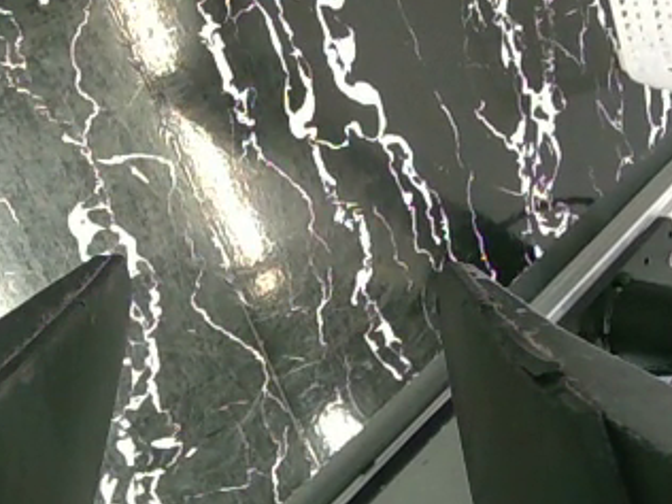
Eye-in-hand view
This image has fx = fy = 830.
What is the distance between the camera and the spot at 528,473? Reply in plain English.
101 millimetres or so.
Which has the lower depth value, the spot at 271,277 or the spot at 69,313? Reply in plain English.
The spot at 69,313 is the nearer one.
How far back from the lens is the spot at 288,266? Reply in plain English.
443 millimetres, roughly.
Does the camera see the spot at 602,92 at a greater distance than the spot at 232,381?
yes
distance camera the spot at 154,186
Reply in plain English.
Maybe 385 millimetres.
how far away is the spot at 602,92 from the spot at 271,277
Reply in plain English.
322 millimetres or so.
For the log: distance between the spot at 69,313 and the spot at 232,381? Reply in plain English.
That's roughly 324 millimetres.
